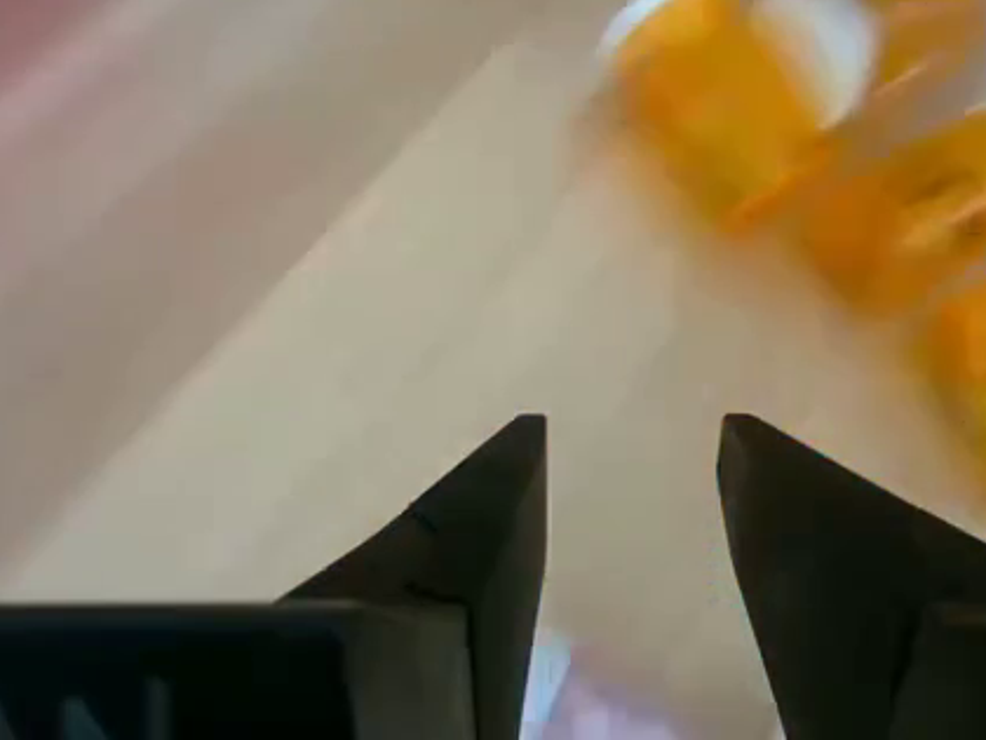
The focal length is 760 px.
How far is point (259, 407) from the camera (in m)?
0.19
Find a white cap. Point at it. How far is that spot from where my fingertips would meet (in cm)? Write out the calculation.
Where the fingertips would meet: pixel (628, 460), depth ≈ 11.0 cm
White cap: pixel (815, 10), depth ≈ 20.0 cm
Ahead = object depth - fingertip depth = 20.0 - 11.0 = 9.0 cm
Right of the fingertips ≈ 5.8 cm
Down from the fingertips ≈ -10.3 cm
Distance = √(ahead² + right² + down²) = √(9.0² + 5.8² + (-10.3)²) = 14.9 cm
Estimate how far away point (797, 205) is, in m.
0.23
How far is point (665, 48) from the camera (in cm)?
21.3
